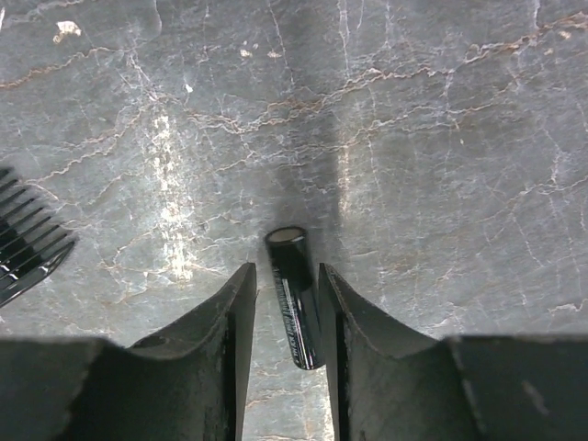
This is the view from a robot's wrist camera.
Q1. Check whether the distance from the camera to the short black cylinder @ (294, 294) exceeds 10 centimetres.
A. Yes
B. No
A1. A

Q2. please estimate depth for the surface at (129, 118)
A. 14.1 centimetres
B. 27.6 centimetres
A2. A

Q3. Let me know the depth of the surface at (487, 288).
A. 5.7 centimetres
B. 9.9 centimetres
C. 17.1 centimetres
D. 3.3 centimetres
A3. C

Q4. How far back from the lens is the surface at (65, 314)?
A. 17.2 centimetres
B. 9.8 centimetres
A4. A

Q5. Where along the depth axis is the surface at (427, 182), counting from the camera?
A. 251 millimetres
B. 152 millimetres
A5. B

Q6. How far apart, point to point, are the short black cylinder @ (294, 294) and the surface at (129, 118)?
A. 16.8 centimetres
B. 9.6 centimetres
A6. B

